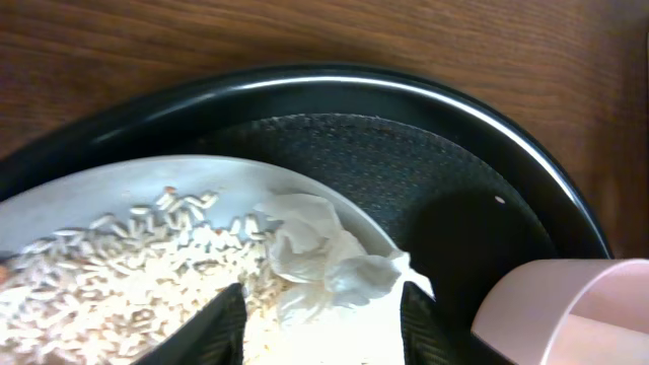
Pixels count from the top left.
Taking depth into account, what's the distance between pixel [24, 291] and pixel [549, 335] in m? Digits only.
0.180
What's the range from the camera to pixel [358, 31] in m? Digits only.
0.150
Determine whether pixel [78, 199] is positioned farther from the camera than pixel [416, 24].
no
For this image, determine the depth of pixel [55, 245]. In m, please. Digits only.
0.101
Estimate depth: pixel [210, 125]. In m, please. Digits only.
0.118
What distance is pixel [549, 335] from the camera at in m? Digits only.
0.124
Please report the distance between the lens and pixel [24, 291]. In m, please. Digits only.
0.099
